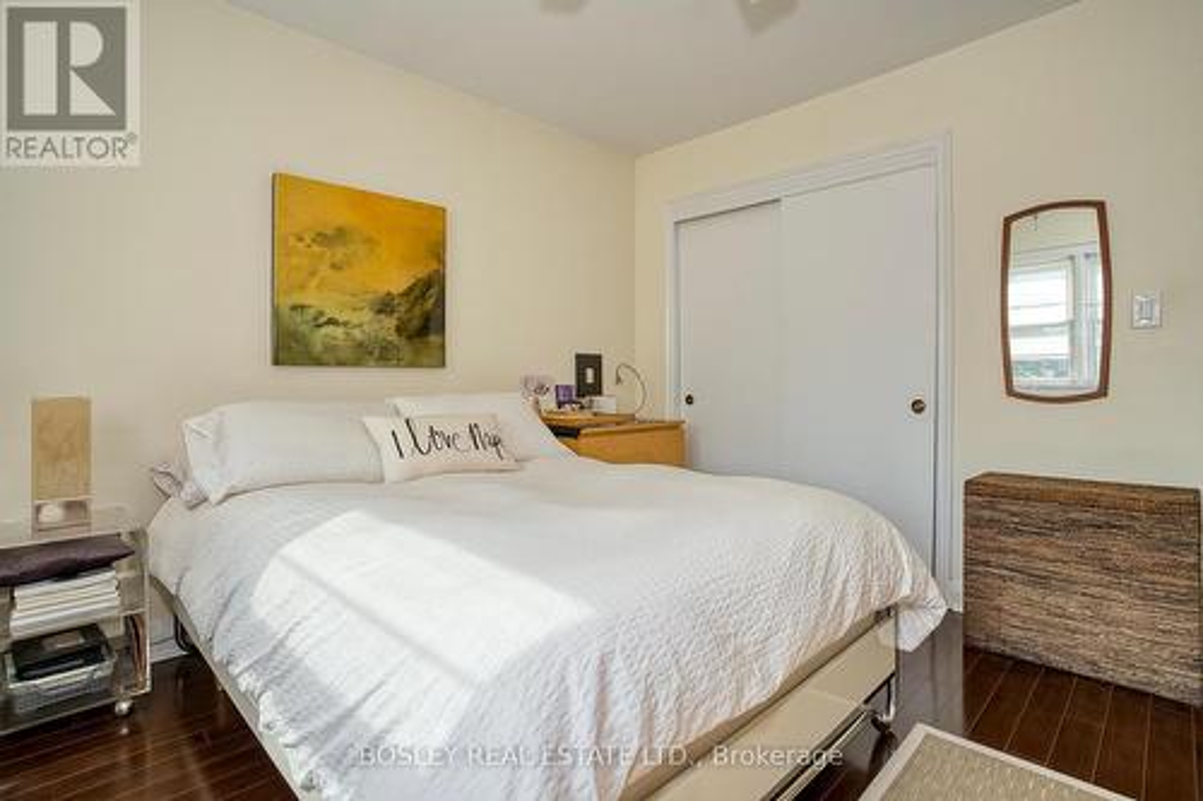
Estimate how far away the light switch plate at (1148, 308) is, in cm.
223.6
